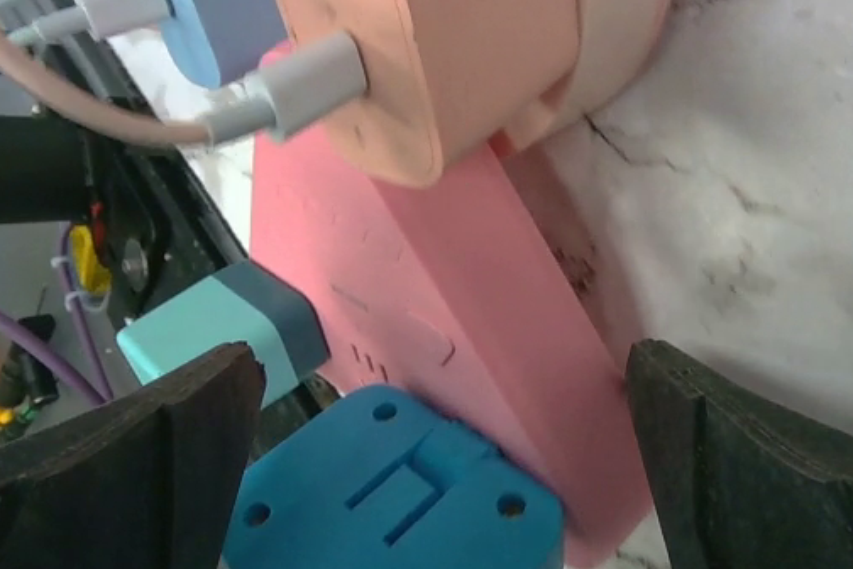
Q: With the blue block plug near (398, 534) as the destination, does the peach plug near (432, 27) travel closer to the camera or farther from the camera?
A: farther
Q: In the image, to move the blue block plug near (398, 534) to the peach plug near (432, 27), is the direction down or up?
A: up
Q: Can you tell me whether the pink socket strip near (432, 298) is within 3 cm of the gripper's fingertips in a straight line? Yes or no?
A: Yes.
